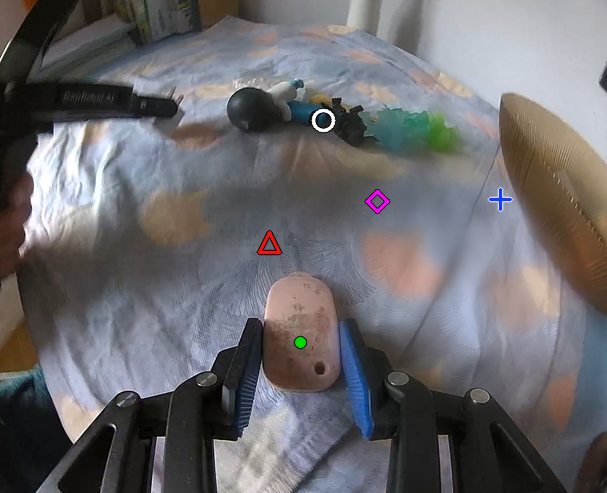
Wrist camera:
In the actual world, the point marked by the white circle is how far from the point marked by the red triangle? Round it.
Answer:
13 centimeters.
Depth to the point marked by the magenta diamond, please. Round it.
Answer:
18 centimeters.
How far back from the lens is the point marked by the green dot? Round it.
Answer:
11 centimeters.
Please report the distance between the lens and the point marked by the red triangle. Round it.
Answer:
15 centimeters.
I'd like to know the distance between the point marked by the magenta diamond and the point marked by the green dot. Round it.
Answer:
11 centimeters.
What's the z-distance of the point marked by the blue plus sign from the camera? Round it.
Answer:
20 centimeters.
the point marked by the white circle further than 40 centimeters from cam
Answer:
No.
